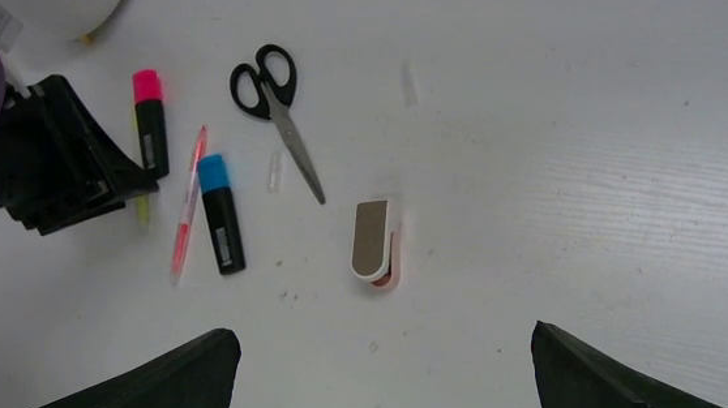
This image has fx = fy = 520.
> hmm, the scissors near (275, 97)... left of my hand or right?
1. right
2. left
2
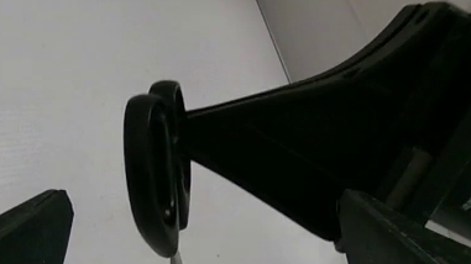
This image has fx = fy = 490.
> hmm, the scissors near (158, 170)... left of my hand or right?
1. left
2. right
1
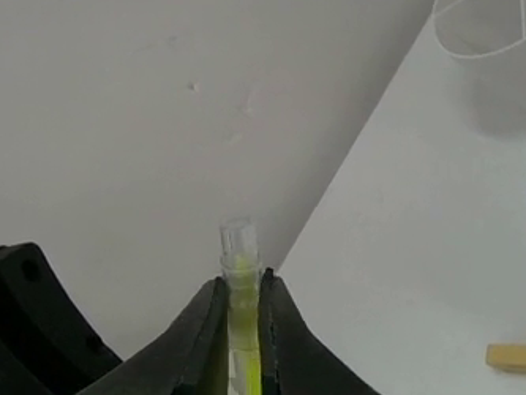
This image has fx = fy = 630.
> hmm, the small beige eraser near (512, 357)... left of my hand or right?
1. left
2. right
2
